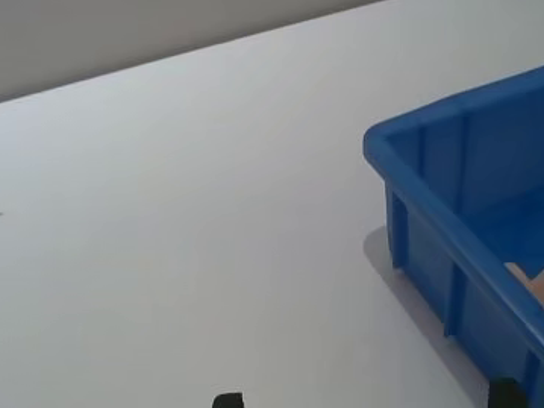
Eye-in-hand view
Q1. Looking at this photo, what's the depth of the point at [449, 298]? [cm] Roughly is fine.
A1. The depth is 23 cm.

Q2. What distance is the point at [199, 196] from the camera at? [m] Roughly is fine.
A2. That's 0.35 m.

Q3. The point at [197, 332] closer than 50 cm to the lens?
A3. yes

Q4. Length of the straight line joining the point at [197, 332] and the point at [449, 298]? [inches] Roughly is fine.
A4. roughly 5 in

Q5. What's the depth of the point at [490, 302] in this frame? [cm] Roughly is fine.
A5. Estimated at 20 cm.

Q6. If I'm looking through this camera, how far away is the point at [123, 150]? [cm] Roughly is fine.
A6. The point at [123, 150] sits about 39 cm away.

